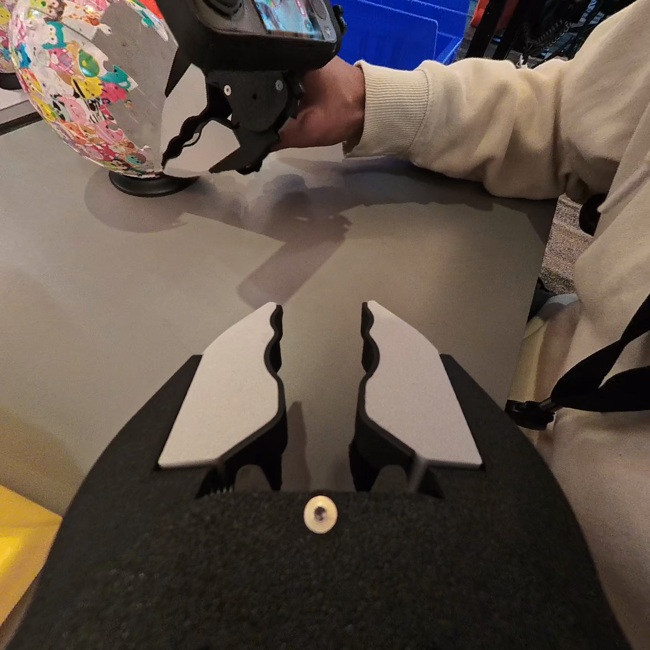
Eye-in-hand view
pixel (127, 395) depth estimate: 0.183m.
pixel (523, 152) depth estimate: 0.289m.
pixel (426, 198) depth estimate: 0.320m.
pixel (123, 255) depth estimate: 0.241m.
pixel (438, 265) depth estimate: 0.270m.
